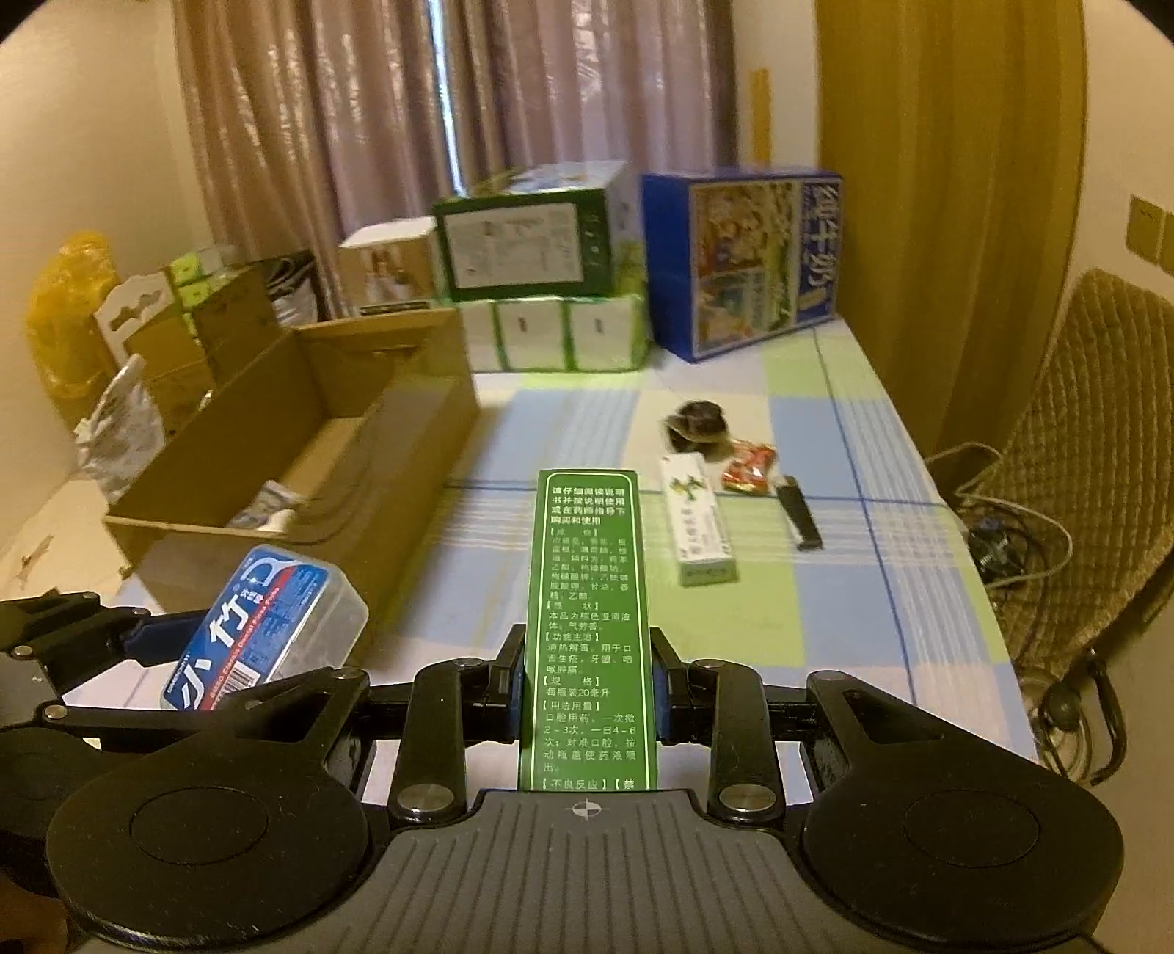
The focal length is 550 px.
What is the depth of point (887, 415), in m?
0.554
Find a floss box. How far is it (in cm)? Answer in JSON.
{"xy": [264, 630], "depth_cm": 17.3}
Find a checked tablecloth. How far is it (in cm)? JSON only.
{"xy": [844, 411], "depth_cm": 56.6}
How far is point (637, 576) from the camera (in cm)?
13.2
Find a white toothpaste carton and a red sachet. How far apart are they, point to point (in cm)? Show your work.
White toothpaste carton: at (697, 529), depth ≈ 41.6 cm
Red sachet: at (749, 466), depth ≈ 48.5 cm
Offset in the image plane ≈ 8.4 cm
Depth offset = 48.5 - 41.6 = 6.9 cm
Distance = √(offset in the image plane² + depth offset²) = √(8.4² + 6.9²) = 10.9 cm
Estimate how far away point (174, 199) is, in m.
1.425
